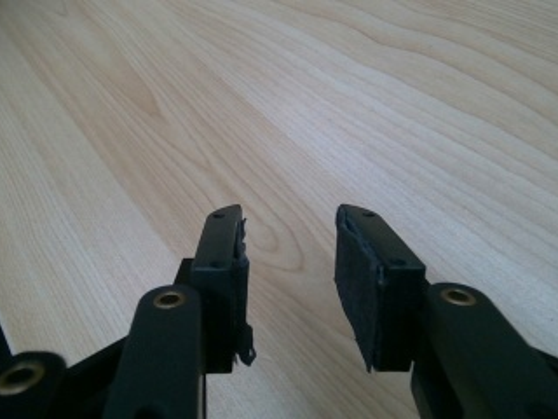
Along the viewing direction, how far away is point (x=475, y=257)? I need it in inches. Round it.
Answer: It's 6 in away.
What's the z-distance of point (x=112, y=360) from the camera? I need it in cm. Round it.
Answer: It's about 6 cm away.
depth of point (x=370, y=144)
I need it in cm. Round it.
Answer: The depth is 17 cm.
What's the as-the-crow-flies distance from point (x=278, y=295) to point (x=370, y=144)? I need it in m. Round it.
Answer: approx 0.08 m
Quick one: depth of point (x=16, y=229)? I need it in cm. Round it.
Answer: It's roughly 19 cm from the lens.
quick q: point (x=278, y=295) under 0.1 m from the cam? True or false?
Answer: False
